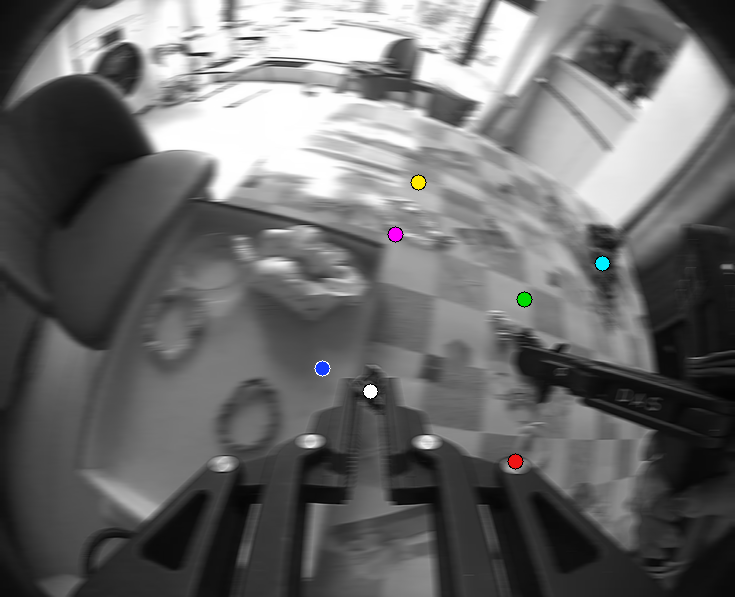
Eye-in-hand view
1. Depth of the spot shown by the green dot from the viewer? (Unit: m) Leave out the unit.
0.318
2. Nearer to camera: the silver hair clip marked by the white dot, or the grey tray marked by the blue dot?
silver hair clip
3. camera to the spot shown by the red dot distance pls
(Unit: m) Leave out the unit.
0.065
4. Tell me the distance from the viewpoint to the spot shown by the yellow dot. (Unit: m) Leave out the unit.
0.365
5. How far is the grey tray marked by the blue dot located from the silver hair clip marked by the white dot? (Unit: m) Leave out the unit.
0.114
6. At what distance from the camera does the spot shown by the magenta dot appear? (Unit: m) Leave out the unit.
0.313
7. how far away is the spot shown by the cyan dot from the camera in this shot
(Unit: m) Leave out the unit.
0.382
